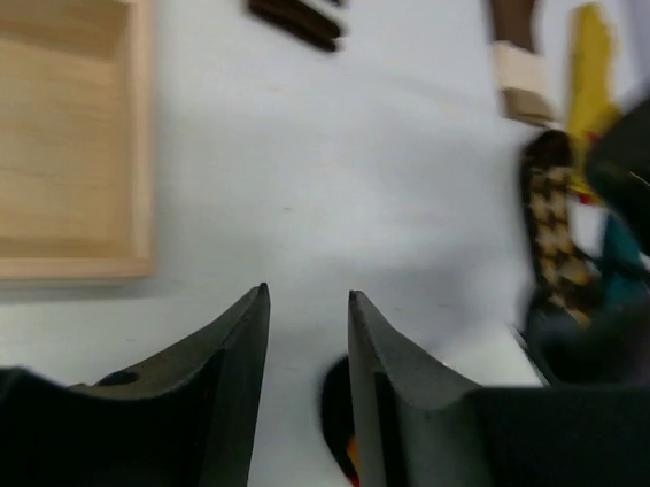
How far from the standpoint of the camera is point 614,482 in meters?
0.029

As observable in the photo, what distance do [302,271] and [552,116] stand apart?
0.330 m

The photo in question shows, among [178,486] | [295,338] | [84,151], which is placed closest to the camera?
[178,486]

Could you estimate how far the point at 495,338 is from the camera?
356mm

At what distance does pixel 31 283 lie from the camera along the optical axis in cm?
16.5

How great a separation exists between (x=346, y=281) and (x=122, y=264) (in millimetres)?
147

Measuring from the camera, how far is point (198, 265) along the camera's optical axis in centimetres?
22.8

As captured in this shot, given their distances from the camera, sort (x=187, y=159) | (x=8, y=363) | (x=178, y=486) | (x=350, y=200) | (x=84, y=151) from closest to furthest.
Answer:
(x=178, y=486) → (x=8, y=363) → (x=84, y=151) → (x=187, y=159) → (x=350, y=200)

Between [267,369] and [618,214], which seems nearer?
[618,214]

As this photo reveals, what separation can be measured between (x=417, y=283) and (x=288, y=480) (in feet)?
0.498

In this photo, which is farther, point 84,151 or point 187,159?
point 187,159

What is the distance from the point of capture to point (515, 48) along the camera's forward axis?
42.8 cm

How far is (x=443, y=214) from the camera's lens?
344 mm

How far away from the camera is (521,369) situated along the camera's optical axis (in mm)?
370

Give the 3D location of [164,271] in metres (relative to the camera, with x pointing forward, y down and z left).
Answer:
(0.218, 0.014, 0.078)

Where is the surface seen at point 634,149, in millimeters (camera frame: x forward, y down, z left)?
(134, -28, -93)

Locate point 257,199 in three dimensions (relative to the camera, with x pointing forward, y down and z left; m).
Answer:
(0.254, -0.025, 0.038)

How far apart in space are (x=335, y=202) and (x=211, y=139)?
86 mm

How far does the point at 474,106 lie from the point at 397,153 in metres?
0.113

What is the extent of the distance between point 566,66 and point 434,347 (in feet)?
1.251

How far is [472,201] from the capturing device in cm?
36.7

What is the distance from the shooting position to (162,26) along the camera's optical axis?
236 mm
